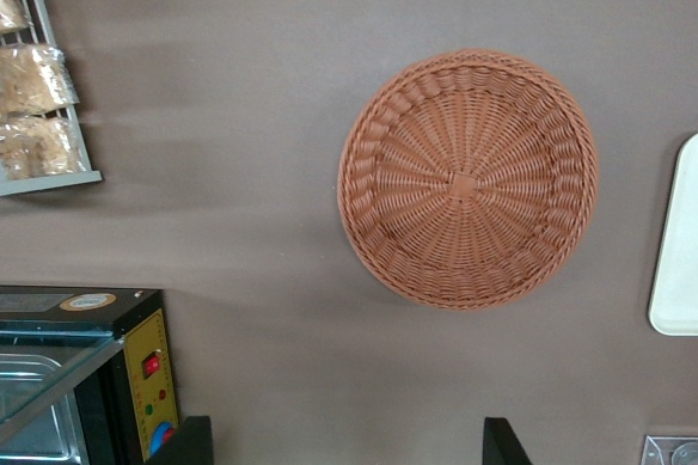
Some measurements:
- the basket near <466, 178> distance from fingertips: 17.6 inches
